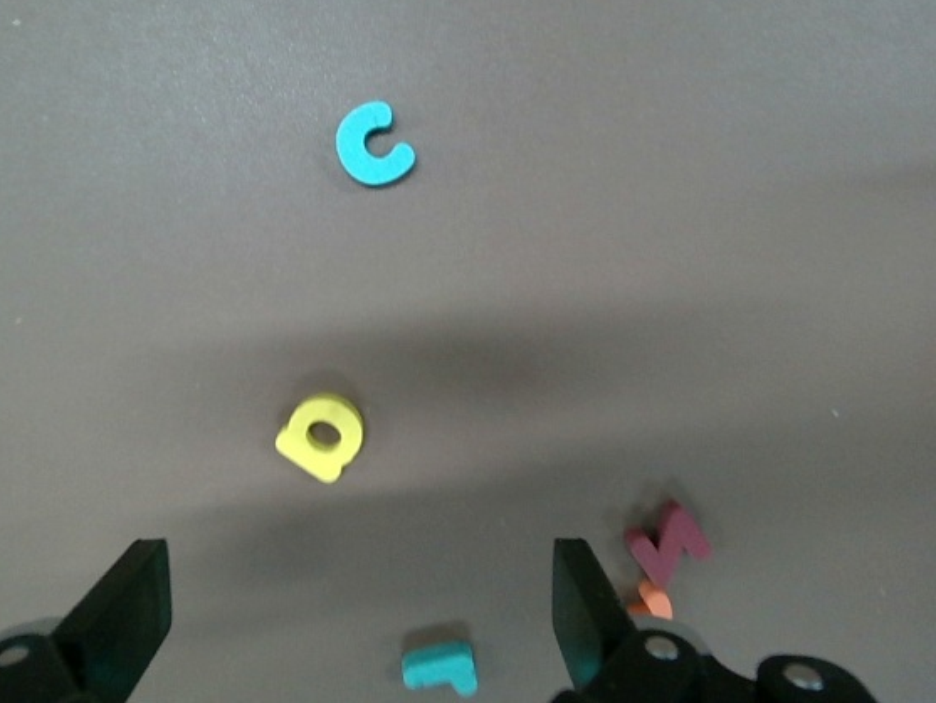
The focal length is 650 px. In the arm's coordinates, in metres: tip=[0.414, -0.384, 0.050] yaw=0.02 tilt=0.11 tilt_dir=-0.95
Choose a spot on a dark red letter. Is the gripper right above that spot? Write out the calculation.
Dark red letter: at (671, 540)
Going straight down, the gripper lands at: (362, 454)
Error right in the picture ~ 0.109 m
Error up in the picture ~ -0.034 m
Picture right, in the arm's axes = (cos(yaw), sin(yaw)) = (cos(0.02), sin(0.02)) = (1.000, 0.020)
Picture up, in the arm's axes = (-sin(yaw), cos(yaw)) = (-0.020, 1.000)
Move = error right * picture right + error up * picture up = 0.109 * (1.000, 0.020) + (-0.034) * (-0.020, 1.000) = (0.110, -0.032) m
Goal = tip + move = (0.414, -0.384) + (0.110, -0.032) = (0.524, -0.416) m
Distance to move = sqrt(0.110**2 + (-0.032)**2) = 0.115 m
Lined up (within 0.02 m)? 0.115 >= 0.02, so no
